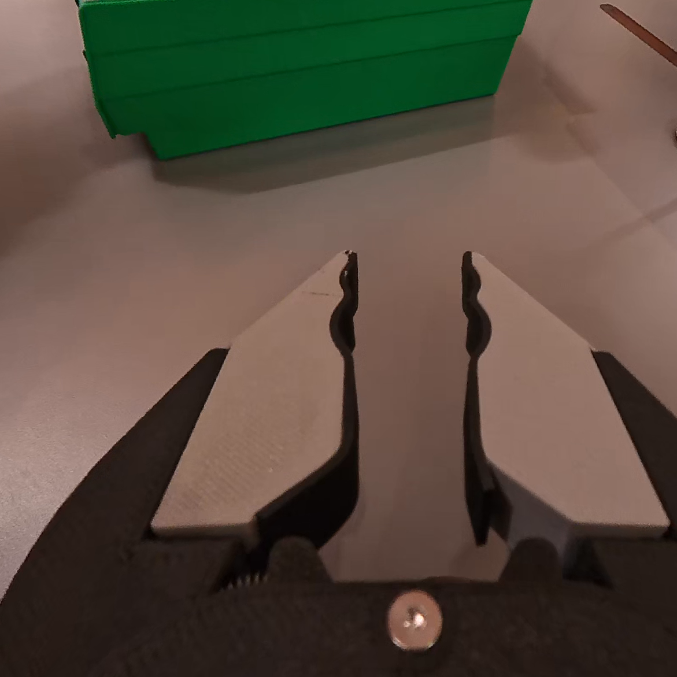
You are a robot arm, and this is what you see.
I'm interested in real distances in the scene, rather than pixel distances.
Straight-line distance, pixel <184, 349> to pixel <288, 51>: 18.4 centimetres.
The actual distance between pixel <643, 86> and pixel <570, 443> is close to 44.5 centimetres.
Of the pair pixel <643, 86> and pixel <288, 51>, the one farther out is pixel <643, 86>.
